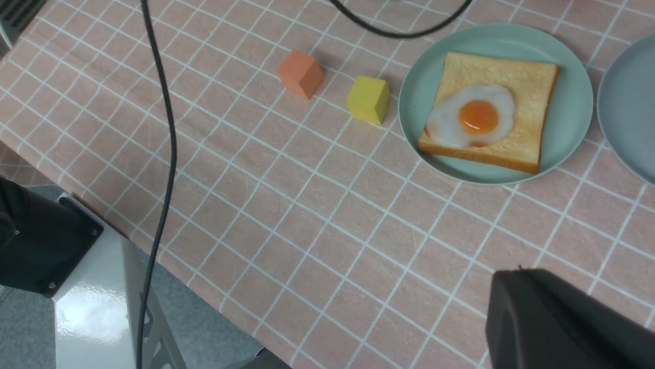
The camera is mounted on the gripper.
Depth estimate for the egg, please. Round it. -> Somewhere near 46cm.
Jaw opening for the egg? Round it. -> Close to 8cm.
